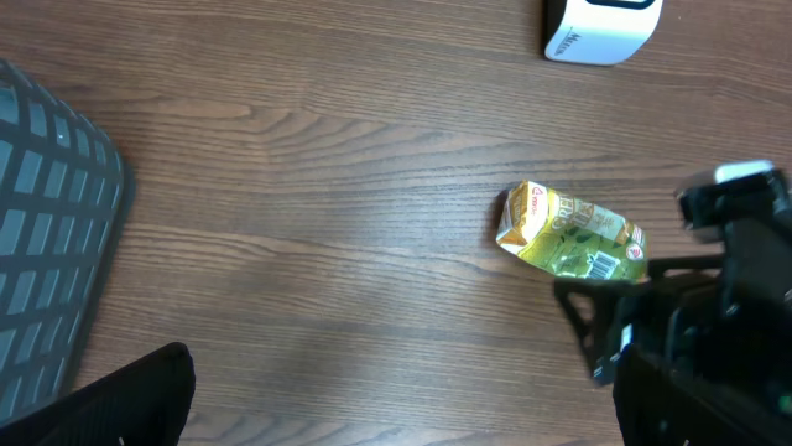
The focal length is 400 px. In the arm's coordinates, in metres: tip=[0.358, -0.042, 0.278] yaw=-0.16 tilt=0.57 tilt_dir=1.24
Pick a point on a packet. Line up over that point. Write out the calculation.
Packet: pixel (562, 233)
Where the gripper would land: (362, 292)
Error right in the picture ≈ 0.171 m
Error up in the picture ≈ 0.054 m
Picture right, in the arm's axes = (cos(yaw), sin(yaw)) = (cos(-0.16), sin(-0.16)) = (0.987, -0.159)
Picture up, in the arm's axes = (-sin(yaw), cos(yaw)) = (0.159, 0.987)
Move = error right × picture right + error up × picture up = 0.171 × (0.987, -0.159) + 0.054 × (0.159, 0.987) = (0.177, 0.026) m
Target = tip + move = (0.358, -0.042) + (0.177, 0.026) = (0.535, -0.016) m
Length of the move = √(0.177² + 0.026²) = 0.179 m
Lined up already (within 0.02 m)? 0.179 ≥ 0.02, so no
